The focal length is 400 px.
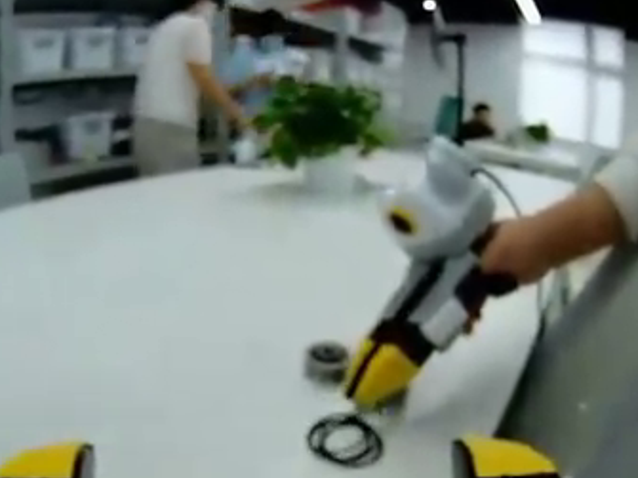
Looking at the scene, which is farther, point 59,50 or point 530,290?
point 59,50

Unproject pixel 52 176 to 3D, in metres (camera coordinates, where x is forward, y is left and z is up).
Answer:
(1.876, 1.461, 0.371)

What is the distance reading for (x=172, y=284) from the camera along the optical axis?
19.64 inches

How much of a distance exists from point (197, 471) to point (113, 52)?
2.426 meters

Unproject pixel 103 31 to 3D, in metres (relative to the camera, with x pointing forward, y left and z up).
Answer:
(1.851, 1.177, 1.213)

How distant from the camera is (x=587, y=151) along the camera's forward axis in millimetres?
3978

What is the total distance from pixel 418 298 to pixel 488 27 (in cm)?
546.7

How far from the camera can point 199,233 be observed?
0.705 metres

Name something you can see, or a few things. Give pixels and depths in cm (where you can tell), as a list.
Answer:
- person (172, 77): 168.6 cm
- rings (347, 440)

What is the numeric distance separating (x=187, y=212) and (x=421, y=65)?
16.553 ft

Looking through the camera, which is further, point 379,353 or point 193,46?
point 193,46

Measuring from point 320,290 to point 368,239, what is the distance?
22.8cm

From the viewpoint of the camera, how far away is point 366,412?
0.982 feet

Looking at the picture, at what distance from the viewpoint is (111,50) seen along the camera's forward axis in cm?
195.5

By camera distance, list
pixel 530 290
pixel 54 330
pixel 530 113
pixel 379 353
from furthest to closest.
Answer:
pixel 530 113, pixel 530 290, pixel 54 330, pixel 379 353

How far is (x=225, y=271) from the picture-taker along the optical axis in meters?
0.549

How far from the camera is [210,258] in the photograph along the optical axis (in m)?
0.596

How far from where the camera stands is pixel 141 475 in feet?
0.710
